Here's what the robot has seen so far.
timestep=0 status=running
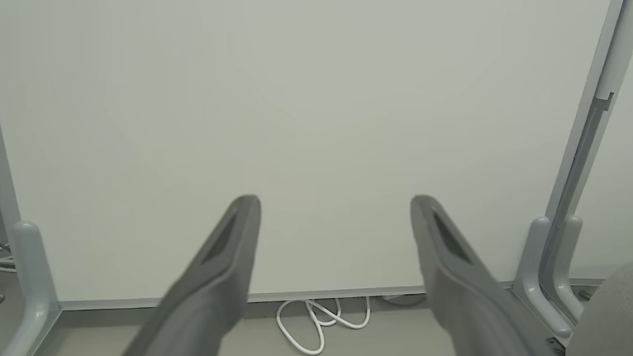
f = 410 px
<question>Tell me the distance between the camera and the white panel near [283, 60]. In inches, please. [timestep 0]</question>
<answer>25.1 inches</answer>
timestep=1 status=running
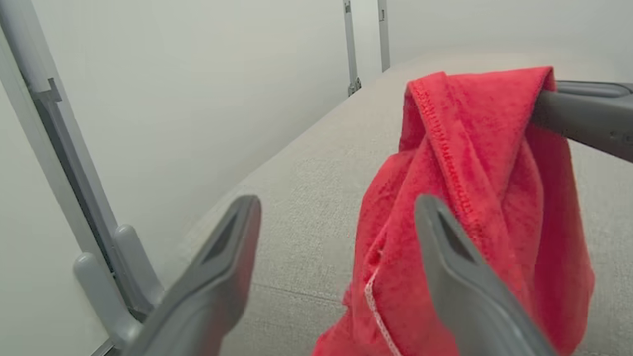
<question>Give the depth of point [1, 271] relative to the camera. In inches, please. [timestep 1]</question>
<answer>22.1 inches</answer>
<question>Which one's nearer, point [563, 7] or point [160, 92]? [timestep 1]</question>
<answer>point [160, 92]</answer>
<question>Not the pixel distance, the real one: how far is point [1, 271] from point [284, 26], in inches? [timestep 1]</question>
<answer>33.2 inches</answer>
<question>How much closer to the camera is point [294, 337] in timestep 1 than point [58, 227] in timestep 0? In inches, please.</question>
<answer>13.9 inches</answer>
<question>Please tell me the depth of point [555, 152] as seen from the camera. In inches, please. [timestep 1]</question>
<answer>7.3 inches</answer>
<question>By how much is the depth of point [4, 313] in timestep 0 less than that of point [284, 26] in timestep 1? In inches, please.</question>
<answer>10.3 inches</answer>
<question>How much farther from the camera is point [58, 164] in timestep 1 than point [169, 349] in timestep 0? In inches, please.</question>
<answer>21.9 inches</answer>
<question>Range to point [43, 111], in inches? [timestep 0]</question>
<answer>25.0 inches</answer>
